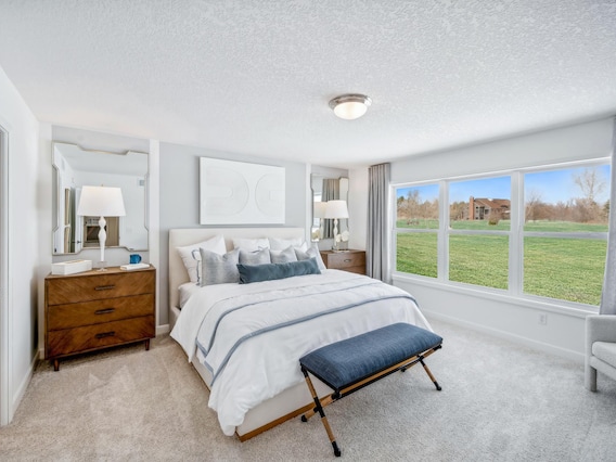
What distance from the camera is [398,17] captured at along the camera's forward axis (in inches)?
56.5

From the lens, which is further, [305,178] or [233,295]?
[305,178]

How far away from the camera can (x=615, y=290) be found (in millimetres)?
2697

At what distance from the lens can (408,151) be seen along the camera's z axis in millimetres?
4095

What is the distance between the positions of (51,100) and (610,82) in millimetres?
4298

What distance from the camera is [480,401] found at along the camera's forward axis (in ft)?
7.43

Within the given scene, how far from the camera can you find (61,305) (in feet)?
8.63

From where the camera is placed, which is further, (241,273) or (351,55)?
(241,273)

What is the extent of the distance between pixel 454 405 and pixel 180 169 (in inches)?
148

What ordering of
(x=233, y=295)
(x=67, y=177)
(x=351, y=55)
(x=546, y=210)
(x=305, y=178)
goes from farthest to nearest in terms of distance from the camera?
1. (x=305, y=178)
2. (x=546, y=210)
3. (x=67, y=177)
4. (x=233, y=295)
5. (x=351, y=55)

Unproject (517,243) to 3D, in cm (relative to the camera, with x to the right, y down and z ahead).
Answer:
(247, 15, 351)

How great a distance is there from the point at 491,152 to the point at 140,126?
4054 millimetres

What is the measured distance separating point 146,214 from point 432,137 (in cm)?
349

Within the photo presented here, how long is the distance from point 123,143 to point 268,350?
9.76 ft

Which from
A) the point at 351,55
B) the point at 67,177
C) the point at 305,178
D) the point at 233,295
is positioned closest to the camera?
the point at 351,55

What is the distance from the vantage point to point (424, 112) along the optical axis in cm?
267

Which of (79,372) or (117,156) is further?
(117,156)

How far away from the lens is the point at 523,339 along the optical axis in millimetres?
3384

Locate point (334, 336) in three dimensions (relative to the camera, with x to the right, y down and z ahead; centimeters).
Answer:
(20, 81, 224)

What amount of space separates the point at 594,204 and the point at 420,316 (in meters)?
2.36

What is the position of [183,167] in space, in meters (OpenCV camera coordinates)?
(-1.61, -0.82, 3.76)

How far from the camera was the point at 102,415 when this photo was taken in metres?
2.02

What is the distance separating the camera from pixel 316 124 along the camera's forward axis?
2.98 m
